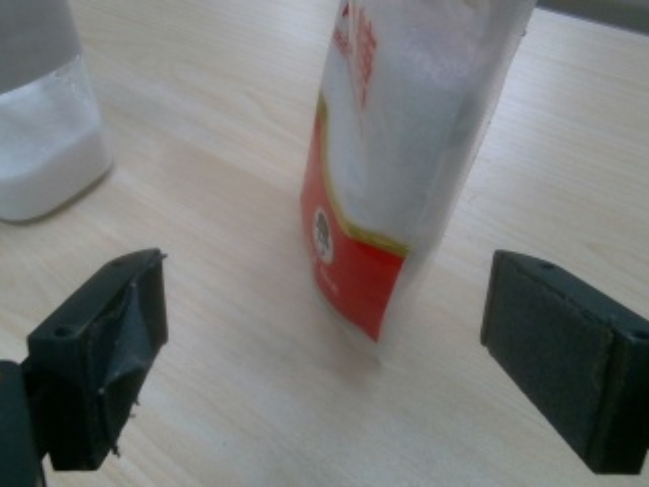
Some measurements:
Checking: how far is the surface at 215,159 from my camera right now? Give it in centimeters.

25.5

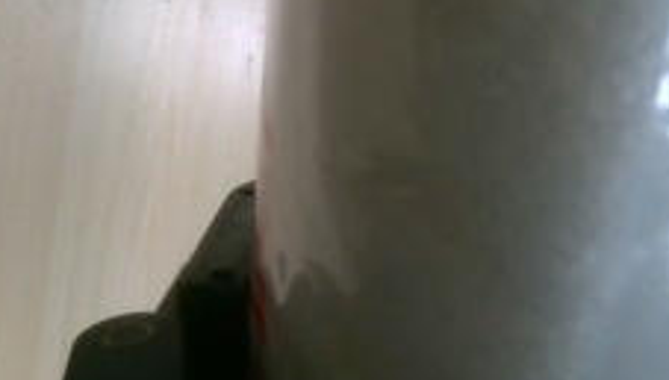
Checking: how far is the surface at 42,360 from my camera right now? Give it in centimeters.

24.9

